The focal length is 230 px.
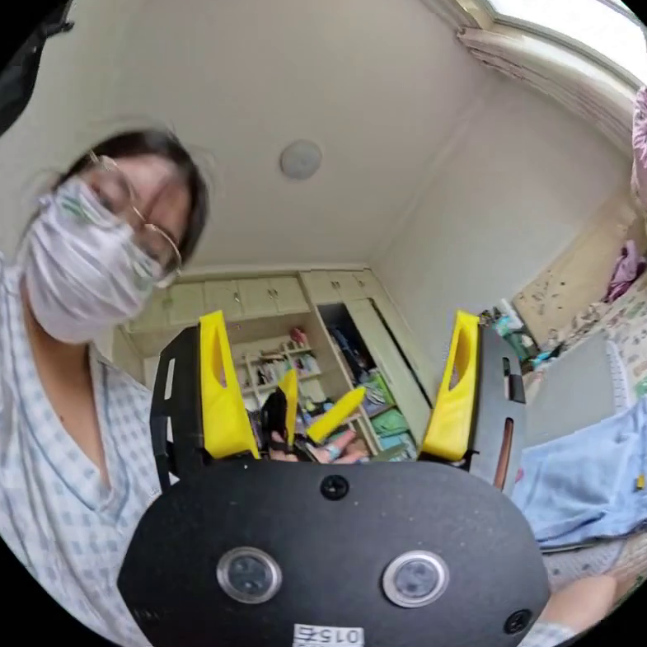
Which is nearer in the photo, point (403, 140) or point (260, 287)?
point (403, 140)

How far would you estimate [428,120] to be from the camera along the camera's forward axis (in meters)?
2.02

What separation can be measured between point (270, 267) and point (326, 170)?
1.65 meters

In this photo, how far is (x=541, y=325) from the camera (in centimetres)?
180.8

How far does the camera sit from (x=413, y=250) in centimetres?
341.3

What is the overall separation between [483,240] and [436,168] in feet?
4.38

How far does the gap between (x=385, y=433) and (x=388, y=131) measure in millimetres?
3657

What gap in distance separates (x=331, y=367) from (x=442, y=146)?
11.423 ft

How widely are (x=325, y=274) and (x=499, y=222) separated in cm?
269.6

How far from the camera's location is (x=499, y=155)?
1872 mm

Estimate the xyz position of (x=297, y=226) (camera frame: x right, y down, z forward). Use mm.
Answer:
(-378, -1331, 3037)

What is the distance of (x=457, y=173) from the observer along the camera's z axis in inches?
97.08

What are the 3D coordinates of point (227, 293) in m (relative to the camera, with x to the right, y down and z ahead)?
(-1.351, -0.403, 3.102)

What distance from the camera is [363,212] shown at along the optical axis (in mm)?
3151

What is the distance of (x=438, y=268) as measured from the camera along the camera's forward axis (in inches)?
120.58

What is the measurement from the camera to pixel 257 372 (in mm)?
3069

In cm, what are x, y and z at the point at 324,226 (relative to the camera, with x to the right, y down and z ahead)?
(-0.2, -139.8, 318.7)

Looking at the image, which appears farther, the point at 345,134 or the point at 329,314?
the point at 329,314

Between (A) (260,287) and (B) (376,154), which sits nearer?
(B) (376,154)

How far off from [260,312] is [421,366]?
8.099ft

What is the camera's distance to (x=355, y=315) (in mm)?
3527
